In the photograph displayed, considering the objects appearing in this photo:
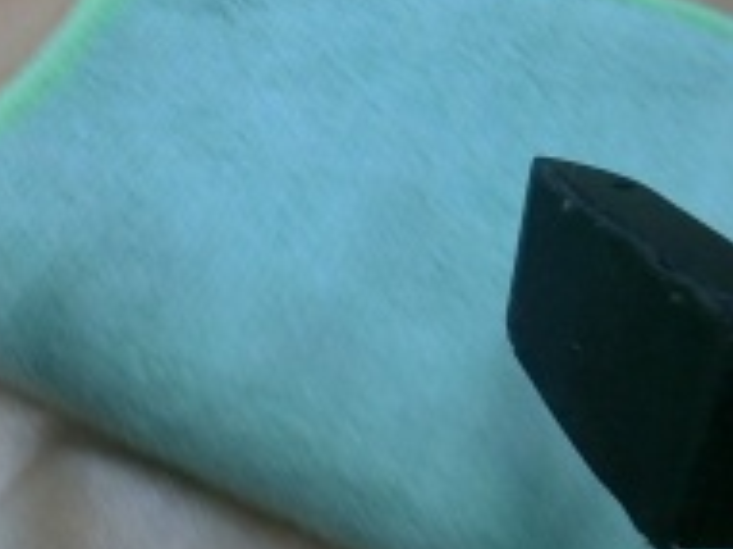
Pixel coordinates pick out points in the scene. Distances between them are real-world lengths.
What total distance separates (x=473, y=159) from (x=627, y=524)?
6.5 centimetres

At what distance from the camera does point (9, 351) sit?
127mm

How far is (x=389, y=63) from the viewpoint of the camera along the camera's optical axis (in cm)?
16.5

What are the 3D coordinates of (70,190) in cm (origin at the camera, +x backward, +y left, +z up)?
(-14.2, 5.3, 1.5)

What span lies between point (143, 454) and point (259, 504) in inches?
0.75

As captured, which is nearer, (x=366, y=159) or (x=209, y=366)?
(x=209, y=366)

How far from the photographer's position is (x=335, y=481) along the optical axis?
129 millimetres

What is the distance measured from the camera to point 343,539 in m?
0.126

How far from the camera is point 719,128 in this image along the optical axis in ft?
0.560

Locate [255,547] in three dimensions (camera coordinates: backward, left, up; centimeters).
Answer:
(-12.3, 1.7, -4.0)

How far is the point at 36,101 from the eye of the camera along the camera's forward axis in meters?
0.148

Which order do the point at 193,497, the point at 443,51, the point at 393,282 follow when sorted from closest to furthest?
1. the point at 193,497
2. the point at 393,282
3. the point at 443,51

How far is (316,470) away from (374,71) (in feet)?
0.256

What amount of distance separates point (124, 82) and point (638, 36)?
0.338ft

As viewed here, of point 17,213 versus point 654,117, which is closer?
point 17,213

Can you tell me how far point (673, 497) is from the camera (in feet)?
0.276

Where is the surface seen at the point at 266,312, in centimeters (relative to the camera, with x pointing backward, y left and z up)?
(-13.9, 1.7, -0.6)

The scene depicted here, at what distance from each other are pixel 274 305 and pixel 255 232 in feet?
0.046

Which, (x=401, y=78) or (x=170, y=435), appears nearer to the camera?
(x=170, y=435)

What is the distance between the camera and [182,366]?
0.132 m

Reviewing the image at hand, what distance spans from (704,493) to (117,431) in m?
0.081

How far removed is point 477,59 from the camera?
0.169 m

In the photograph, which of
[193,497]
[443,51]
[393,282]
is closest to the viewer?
[193,497]
